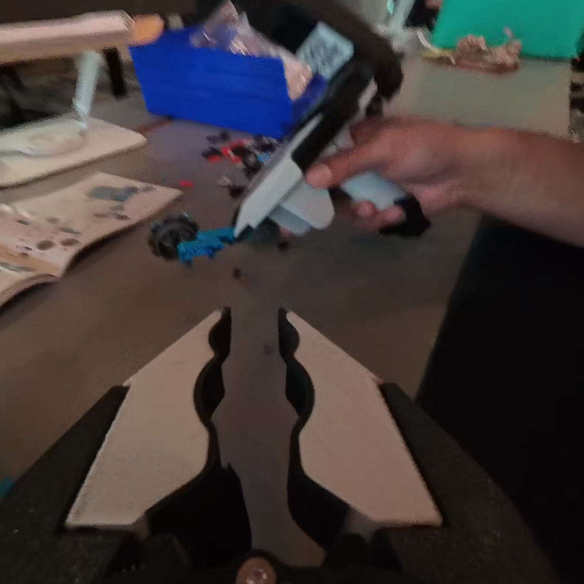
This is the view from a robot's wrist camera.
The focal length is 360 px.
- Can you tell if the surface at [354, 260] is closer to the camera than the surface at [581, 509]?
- No
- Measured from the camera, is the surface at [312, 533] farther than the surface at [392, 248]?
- No
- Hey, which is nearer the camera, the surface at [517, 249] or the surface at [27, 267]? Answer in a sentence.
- The surface at [27, 267] is nearer.
